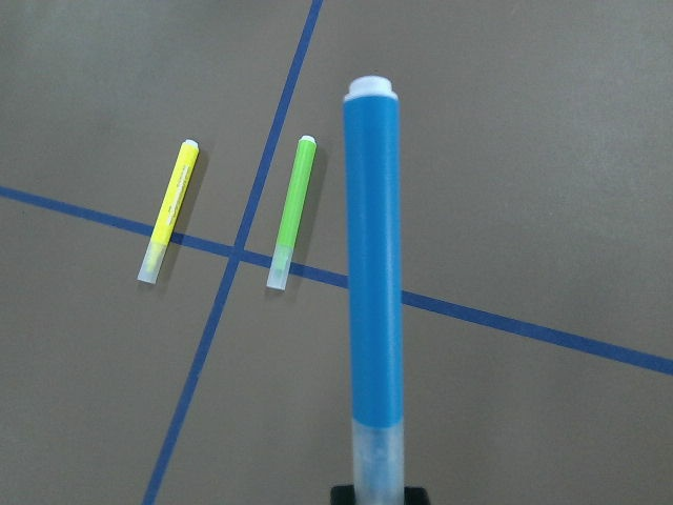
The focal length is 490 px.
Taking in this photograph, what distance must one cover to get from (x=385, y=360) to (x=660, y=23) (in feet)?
1.31

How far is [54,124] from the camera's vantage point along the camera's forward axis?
19.28 inches

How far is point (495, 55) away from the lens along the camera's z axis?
399mm

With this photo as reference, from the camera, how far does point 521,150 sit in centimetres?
37.6

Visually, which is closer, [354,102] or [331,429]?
[354,102]

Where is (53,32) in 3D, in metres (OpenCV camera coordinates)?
(-0.306, -0.236, 0.521)

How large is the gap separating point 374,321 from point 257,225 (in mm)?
296

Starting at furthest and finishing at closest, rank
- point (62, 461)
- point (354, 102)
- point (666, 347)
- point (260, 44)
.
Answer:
point (260, 44)
point (62, 461)
point (666, 347)
point (354, 102)

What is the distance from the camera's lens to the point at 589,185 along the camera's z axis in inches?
14.15

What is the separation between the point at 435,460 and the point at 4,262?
0.43m

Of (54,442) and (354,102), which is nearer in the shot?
(354,102)

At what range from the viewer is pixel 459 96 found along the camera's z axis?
0.40 m

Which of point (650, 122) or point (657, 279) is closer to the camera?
point (657, 279)

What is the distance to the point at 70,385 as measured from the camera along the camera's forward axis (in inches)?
16.45

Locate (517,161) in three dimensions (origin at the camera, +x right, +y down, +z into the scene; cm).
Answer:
(14.0, -6.9, 37.5)

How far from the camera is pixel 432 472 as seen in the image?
1.113 ft

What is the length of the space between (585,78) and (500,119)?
7.1 cm

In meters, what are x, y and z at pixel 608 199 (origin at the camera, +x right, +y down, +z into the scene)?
(0.198, -0.038, 0.354)

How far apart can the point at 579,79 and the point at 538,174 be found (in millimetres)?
84

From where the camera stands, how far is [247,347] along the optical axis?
0.39m

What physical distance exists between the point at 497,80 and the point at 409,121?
0.254 feet

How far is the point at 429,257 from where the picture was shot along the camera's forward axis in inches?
14.72

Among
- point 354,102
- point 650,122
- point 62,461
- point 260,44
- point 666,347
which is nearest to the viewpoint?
point 354,102
